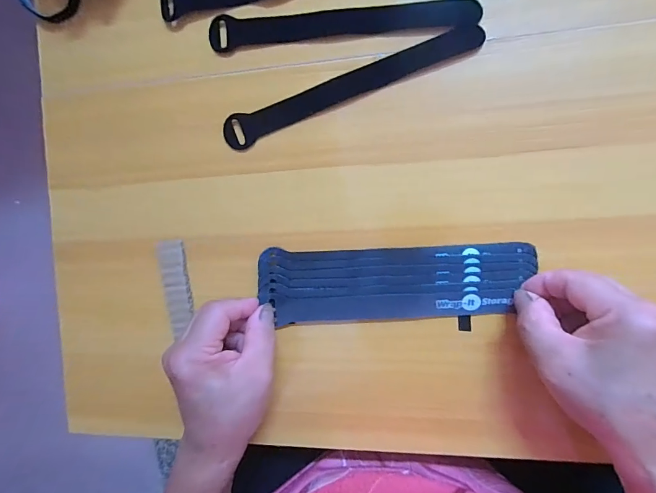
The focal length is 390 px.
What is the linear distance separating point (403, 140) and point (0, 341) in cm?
149.2

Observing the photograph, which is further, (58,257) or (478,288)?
(58,257)

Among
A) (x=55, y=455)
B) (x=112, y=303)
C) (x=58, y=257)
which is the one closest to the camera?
(x=58, y=257)

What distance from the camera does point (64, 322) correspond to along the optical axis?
1.113 ft

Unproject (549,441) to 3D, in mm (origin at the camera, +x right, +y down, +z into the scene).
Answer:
(153, 135, 267)

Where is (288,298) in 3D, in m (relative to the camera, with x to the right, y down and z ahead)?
(-0.030, 0.040, 0.296)

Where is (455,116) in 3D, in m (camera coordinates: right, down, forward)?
(0.092, -0.093, 0.278)

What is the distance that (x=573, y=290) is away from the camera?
0.230 m

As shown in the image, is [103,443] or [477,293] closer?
[477,293]

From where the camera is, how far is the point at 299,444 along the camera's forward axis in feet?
1.004

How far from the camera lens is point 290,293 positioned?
0.971 feet

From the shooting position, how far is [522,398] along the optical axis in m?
0.273

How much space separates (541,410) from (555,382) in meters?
0.065

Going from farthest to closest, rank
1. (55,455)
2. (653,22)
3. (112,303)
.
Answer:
(55,455) > (112,303) > (653,22)

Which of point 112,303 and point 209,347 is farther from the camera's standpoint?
point 112,303

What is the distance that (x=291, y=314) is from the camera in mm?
297

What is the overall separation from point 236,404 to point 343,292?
10.6 centimetres

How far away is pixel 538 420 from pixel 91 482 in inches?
49.86

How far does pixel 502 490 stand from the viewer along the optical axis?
1.065 ft

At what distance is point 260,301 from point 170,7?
238mm

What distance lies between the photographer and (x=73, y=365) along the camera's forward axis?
13.81 inches

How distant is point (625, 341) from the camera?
200 millimetres

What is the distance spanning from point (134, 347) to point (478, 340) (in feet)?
1.083
